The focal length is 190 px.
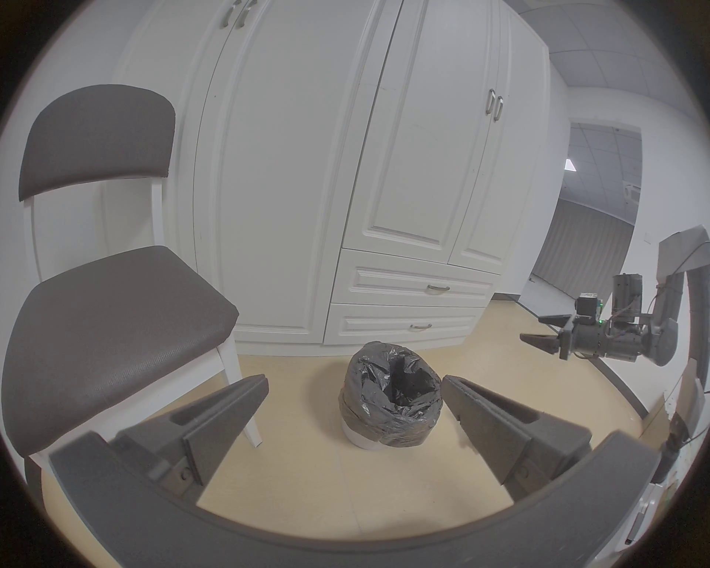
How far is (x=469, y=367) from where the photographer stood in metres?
0.821

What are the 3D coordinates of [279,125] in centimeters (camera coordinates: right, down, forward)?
(-17.2, -36.0, 33.9)

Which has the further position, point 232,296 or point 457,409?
point 232,296

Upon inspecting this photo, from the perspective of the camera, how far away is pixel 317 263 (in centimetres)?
52.9

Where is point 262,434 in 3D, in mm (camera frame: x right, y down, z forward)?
(-253, 410, 408)

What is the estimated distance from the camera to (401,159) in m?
0.446

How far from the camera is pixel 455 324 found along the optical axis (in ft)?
2.777

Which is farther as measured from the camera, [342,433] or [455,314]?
[455,314]

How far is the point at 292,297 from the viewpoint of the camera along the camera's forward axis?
0.558 metres

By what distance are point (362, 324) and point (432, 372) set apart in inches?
12.07

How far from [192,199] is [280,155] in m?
0.245

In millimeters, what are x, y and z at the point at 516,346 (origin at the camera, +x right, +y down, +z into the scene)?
(1144, 438, 1063)

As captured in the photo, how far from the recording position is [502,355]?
94.1 cm

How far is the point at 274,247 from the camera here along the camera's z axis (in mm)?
476

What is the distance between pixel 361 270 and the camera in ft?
1.892

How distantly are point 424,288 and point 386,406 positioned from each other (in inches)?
17.94

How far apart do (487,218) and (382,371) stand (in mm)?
650

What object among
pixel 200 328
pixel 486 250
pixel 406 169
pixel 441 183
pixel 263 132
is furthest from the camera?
pixel 486 250

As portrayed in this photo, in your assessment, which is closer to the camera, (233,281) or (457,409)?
(457,409)

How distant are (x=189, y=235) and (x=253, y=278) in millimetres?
211

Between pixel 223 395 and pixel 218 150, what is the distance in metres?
0.513

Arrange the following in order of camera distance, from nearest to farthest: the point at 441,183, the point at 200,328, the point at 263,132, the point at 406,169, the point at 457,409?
the point at 457,409 < the point at 200,328 < the point at 263,132 < the point at 406,169 < the point at 441,183

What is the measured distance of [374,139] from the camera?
1.331 ft
